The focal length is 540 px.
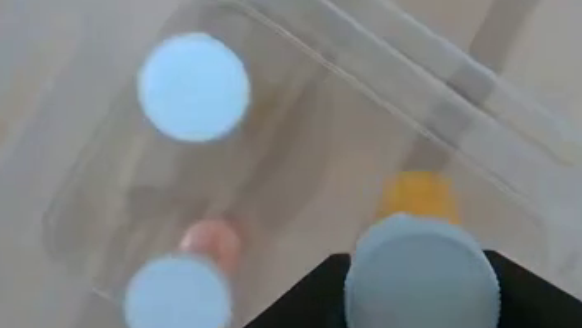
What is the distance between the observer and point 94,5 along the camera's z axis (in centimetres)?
19.7

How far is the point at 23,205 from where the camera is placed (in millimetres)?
205

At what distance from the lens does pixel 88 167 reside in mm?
204

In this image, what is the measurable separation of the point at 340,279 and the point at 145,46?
13.8 centimetres

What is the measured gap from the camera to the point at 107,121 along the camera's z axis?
202 mm

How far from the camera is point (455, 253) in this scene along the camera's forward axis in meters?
0.08

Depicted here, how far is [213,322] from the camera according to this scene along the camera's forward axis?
143 millimetres

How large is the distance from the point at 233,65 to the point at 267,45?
6.6cm

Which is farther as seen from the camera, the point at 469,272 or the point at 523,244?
the point at 523,244

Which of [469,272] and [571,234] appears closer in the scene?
[469,272]

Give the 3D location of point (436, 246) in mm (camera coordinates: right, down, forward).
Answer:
(23, 13, 82)

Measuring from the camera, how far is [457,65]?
7.90 inches

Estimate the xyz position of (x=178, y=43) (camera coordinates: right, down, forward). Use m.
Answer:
(-0.027, -0.029, 0.136)

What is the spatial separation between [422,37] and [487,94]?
3.4 cm

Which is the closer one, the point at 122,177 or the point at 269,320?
the point at 269,320

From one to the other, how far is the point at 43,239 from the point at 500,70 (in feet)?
0.60

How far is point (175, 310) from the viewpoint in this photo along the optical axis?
0.469 feet

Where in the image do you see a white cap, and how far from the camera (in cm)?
(424, 292), 8.2 cm
